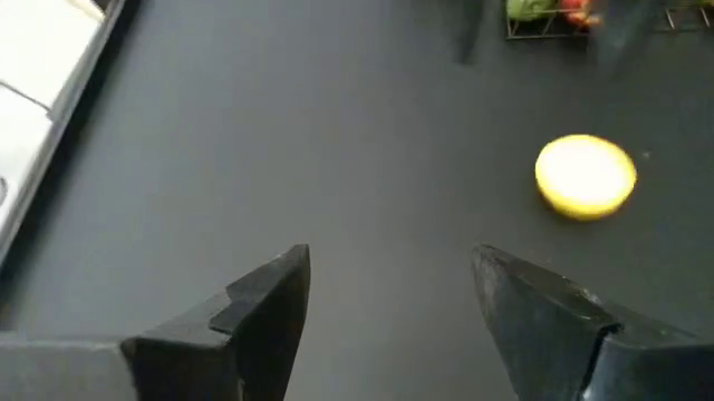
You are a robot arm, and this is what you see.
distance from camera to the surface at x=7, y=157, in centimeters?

161.3

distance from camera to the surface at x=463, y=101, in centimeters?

33.3

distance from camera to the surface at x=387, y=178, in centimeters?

31.7

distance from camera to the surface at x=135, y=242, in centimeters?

33.5

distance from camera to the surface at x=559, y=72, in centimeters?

32.8

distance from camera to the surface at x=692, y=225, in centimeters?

26.4

